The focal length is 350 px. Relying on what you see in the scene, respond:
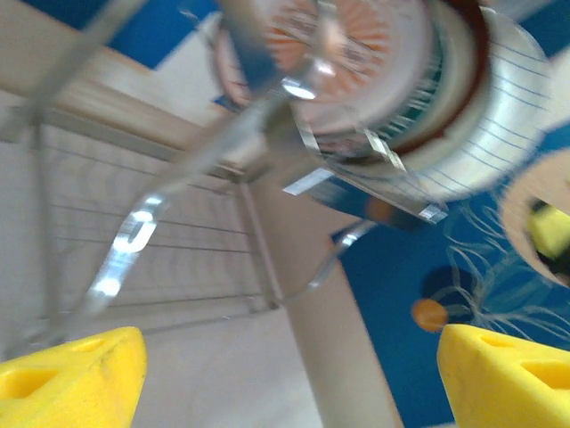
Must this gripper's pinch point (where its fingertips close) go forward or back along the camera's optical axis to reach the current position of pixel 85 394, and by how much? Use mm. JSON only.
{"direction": "back", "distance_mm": 24}

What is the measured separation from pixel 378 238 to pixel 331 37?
0.595 m

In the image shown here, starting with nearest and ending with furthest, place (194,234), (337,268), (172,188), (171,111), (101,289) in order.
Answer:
(172,188) → (101,289) → (194,234) → (171,111) → (337,268)

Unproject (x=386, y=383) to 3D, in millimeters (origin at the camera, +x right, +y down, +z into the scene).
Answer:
(203, 344, 702)

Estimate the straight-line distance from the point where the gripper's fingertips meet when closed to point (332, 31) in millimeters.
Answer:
170

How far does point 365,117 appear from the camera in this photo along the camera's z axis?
268mm

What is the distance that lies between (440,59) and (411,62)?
0.170ft

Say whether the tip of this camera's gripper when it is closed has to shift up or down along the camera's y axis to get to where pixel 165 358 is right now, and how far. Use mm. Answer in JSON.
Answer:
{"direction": "down", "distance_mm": 162}

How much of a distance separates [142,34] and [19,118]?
0.608 ft

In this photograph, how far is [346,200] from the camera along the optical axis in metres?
0.269

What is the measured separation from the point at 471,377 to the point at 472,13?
0.330 meters

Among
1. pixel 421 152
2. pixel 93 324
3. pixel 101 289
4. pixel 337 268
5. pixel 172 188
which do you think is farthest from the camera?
pixel 337 268

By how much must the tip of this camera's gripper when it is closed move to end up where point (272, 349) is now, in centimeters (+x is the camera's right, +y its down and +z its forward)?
(-2.7, 22.1, 56.7)

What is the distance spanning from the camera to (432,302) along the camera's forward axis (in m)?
0.675

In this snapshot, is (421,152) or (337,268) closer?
(421,152)

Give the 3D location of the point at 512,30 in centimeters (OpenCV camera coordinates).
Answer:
(25.7, -20.6, 39.3)

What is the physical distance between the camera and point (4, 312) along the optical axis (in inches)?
13.82

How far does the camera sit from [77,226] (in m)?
0.419

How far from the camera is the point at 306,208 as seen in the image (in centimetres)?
84.1

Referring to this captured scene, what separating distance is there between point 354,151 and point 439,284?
1.587 ft

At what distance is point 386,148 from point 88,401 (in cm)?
26.8

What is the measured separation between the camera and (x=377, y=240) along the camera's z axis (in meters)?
0.744

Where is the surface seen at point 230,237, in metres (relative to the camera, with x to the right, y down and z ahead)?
(-0.102, 0.045, 0.648)

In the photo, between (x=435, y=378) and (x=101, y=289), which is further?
(x=435, y=378)

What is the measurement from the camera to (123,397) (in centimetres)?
8.3

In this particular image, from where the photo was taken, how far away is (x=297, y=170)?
215 millimetres

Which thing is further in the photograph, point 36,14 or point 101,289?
point 36,14
